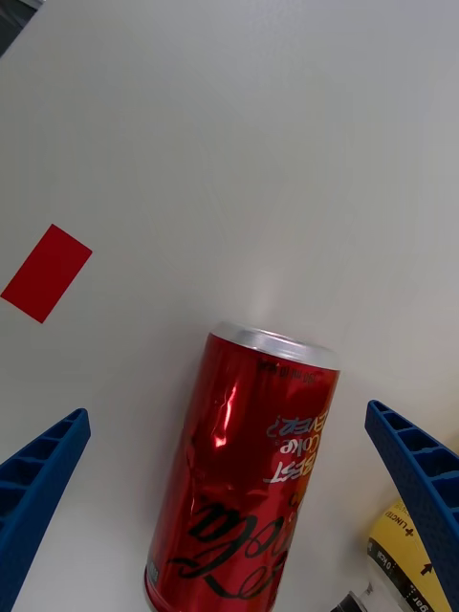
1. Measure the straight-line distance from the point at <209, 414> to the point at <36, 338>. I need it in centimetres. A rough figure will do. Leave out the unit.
8
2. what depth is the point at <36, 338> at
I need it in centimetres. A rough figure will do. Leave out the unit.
15
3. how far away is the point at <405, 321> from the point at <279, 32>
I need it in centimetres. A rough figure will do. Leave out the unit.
15
